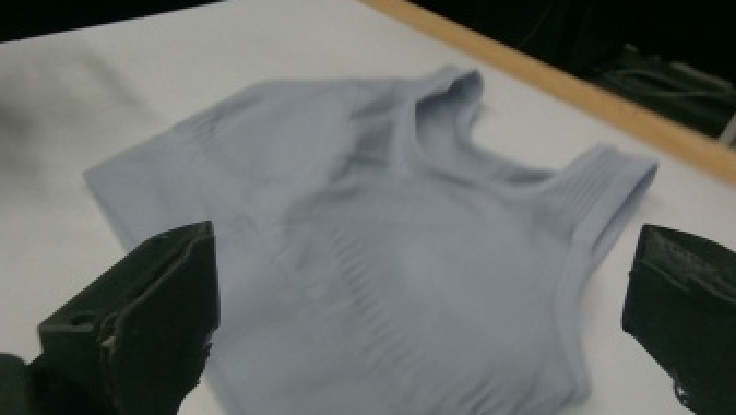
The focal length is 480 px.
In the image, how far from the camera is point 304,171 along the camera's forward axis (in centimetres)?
29.9

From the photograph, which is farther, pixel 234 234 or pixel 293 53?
pixel 293 53

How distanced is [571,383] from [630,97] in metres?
1.926

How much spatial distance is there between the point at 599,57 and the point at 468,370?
6.613ft

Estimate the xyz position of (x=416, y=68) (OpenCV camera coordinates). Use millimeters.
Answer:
(50, -143, 494)

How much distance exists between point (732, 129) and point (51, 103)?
1813mm

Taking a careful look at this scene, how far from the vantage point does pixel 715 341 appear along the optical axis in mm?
70

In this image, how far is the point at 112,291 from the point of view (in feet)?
0.216

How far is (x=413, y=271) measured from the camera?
10.42 inches

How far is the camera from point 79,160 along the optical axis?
1.158 feet

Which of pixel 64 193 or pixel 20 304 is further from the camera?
pixel 64 193

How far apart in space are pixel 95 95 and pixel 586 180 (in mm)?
413

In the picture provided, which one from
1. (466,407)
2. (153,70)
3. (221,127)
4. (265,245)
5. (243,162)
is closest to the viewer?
(466,407)

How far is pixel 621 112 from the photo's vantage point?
49.0cm

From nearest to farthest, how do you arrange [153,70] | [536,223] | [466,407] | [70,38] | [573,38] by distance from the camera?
[466,407]
[536,223]
[153,70]
[70,38]
[573,38]

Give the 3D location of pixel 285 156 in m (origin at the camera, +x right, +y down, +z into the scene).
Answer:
(-0.055, -0.034, 0.318)

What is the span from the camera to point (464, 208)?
0.297 meters

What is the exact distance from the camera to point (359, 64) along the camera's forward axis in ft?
1.623

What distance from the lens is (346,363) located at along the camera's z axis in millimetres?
219

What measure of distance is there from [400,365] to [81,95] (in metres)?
0.377

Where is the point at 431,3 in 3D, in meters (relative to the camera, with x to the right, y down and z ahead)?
(0.214, -0.688, 1.612)

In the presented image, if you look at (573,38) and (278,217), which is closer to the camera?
(278,217)

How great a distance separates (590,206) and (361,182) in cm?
15.7
